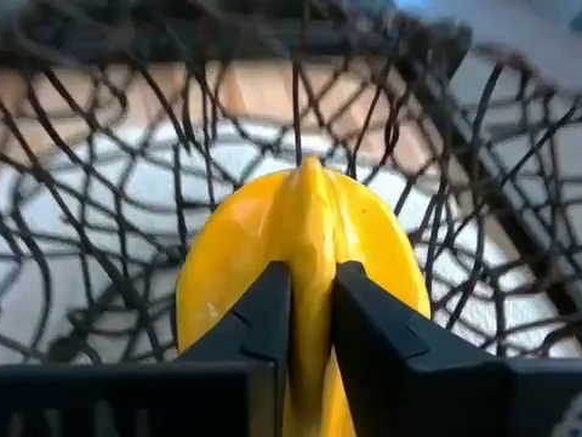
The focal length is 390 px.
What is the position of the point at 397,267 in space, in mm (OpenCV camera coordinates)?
(29, 14, 110)

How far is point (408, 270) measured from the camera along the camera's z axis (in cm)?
11.1

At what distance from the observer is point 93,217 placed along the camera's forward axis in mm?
200

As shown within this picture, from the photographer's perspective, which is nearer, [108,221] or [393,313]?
[393,313]

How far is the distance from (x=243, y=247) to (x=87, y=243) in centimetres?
11.1

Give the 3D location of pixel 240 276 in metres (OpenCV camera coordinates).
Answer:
(-0.014, 0.016, 0.108)

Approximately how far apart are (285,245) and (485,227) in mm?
187

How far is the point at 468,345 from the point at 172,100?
0.242m

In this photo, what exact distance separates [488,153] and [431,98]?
0.063m

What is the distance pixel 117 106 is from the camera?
0.252 metres

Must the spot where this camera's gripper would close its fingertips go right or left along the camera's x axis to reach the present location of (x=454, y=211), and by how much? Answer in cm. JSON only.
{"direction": "right", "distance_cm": 9.5}

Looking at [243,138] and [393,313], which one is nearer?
[393,313]

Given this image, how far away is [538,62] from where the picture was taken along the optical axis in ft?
7.089

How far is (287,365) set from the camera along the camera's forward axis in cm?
8.7

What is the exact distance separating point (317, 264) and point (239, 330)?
1.17 inches

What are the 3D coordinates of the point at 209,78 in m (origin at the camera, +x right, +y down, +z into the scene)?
(-0.058, -0.099, 0.279)

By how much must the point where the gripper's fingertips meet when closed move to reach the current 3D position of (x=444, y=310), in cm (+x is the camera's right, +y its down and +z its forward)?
(7.0, 2.8, 9.2)

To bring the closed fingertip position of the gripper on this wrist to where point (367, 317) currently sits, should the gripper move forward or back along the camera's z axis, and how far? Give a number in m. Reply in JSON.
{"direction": "back", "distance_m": 0.035}

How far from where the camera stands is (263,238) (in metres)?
0.110

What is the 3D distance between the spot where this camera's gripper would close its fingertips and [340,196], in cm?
2.6

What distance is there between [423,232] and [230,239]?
5.80 inches

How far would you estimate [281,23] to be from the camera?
318 millimetres

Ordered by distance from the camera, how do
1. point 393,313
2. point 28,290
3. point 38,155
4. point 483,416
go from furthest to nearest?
point 38,155 → point 28,290 → point 393,313 → point 483,416

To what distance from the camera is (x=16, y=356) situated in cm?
15.7

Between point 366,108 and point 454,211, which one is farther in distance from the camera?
point 366,108

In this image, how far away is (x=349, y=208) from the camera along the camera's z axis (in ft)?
0.369

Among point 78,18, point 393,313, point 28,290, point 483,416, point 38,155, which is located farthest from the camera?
point 78,18
